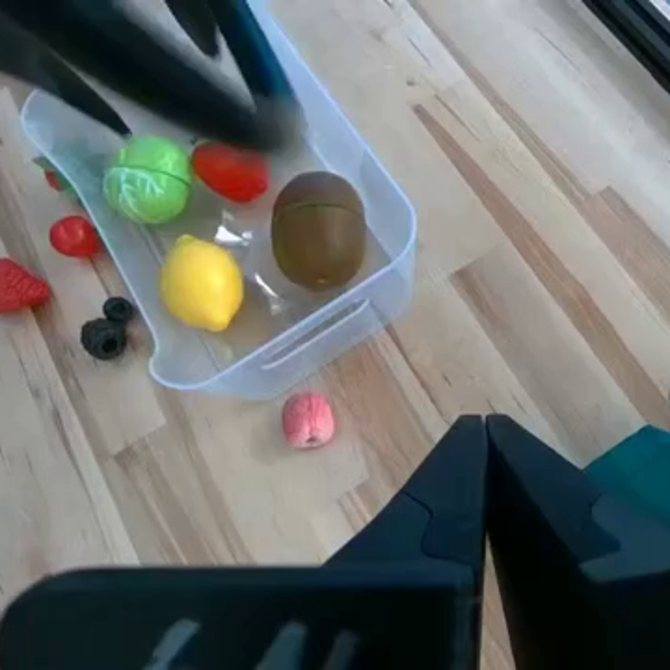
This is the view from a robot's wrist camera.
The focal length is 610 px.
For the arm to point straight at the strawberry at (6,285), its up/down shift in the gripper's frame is 4 cm down.
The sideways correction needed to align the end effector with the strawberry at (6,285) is 26 cm to the left.
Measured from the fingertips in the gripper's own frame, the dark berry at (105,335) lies 20 cm to the left, 7 cm down and 23 cm forward.
